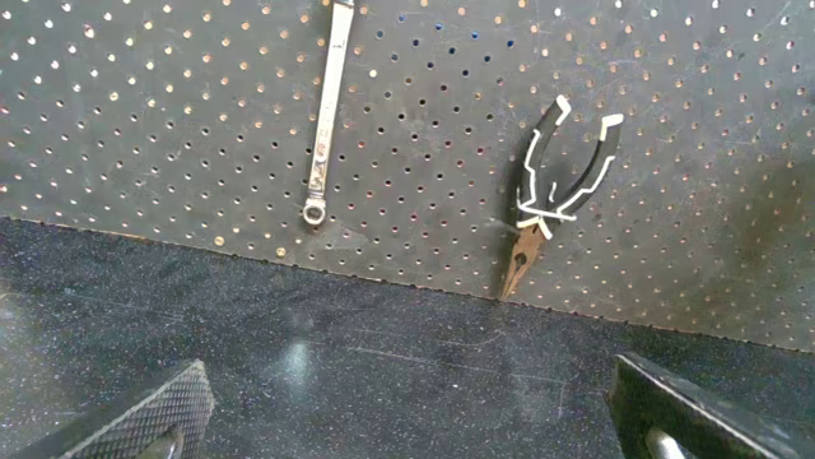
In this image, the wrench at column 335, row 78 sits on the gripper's left.
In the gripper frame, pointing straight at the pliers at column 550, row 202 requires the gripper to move down.
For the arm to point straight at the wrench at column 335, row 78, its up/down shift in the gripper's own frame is 4 centimeters up.
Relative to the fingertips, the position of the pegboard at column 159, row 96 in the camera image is higher.
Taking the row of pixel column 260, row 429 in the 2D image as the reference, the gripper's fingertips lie above it.
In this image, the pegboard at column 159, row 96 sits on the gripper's left.
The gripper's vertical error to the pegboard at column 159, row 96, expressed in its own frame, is 3 centimeters up.
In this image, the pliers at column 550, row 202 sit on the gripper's right.
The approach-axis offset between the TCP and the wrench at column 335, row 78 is 23 centimeters.
